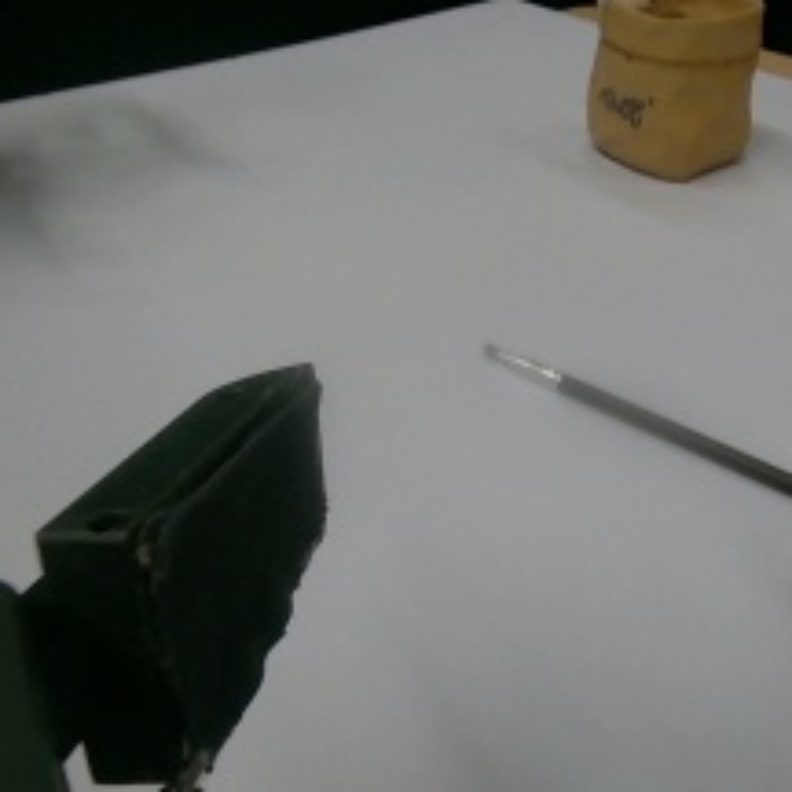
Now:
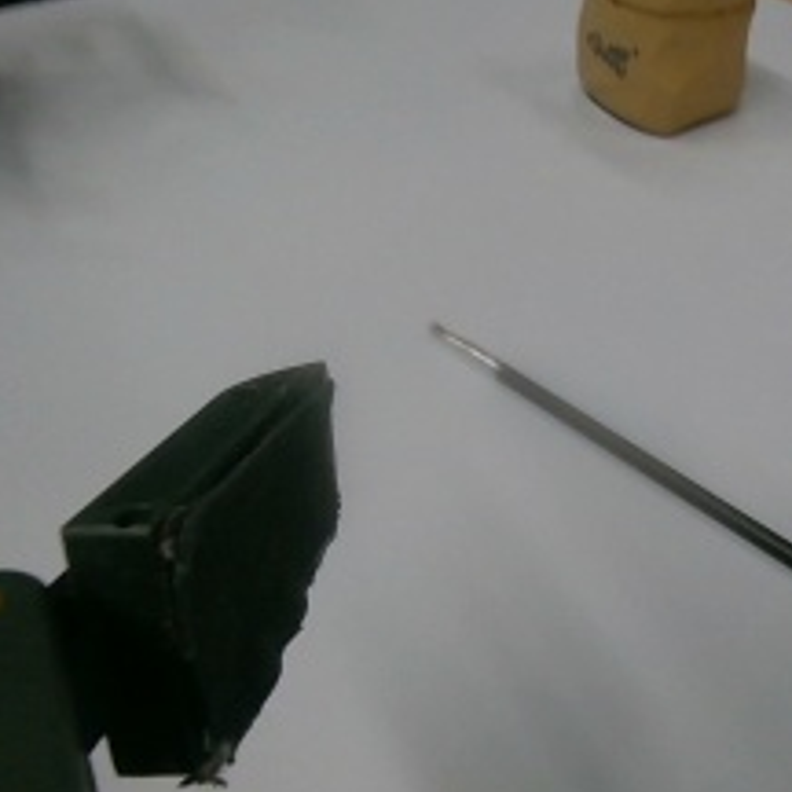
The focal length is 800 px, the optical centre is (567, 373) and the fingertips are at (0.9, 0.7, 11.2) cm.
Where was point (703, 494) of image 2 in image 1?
[784, 476]
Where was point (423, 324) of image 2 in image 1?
[474, 346]
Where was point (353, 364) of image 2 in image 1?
[395, 381]
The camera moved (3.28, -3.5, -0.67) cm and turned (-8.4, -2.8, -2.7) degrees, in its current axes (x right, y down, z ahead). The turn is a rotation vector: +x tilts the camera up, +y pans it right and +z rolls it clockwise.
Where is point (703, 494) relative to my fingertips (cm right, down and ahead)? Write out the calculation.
In image 1: (784, 476)
Lens distortion: small
Corrected for the turn = (784, 476) rotated by (8.4, 2.8, 2.7) degrees = (822, 370)
Shift in y = 370 - 494 = -124 px
Pixels from centre = 370 - 373 = -3 px
Depth = (focal length · move down - pixels from centre · move ahead) / shift = (800 · (-3.5) - (-3) · (-0.67)) / (-124) = (-2800 - 2.01) / (-124) = -2802.01 / (-124) = 22.6 cm
Right of the camera = (x - centre x) · depth / focal length = (703 - 567) · 22.6 / 800 = 3.8 cm
Down from the camera = (y - centre y) · depth / focal length = (494 - 373) · 22.6 / 800 = 3.4 cm
From the fingertips = (right, down, depth) - fingertips = (3.8, 3.4, 22.6) - (0.9, 0.7, 11.2) = (2.9, 2.7, 11.4) cm
If I closed now, would that point be between the fingertips? no
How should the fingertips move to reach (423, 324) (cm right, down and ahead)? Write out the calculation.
In image 1: (474, 346)
Lens distortion: small
Corrected for the turn = (474, 346) rotated by (8.4, 2.8, 2.7) degrees = (516, 224)
Shift in y = 224 - 324 = -100 px
Pixels from centre = 224 - 373 = -149 px
Depth = (focal length · move down - pixels from centre · move ahead) / shift = (800 · (-3.5) - (-149) · (-0.67)) / (-100) = (-2800 - 99.83) / (-100) = -2899.83 / (-100) = 29.0 cm
Right of the camera = (x - centre x) · depth / focal length = (423 - 567) · 29.0 / 800 = -5.2 cm
Down from the camera = (y - centre y) · depth / focal length = (324 - 373) · 29.0 / 800 = -1.8 cm
From the fingertips = (right, down, depth) - fingertips = (-5.2, -1.8, 29.0) - (0.9, 0.7, 11.2) = (-6.1, -2.5, 17.8) cm
If I closed now, would that point be between the fingertips? no
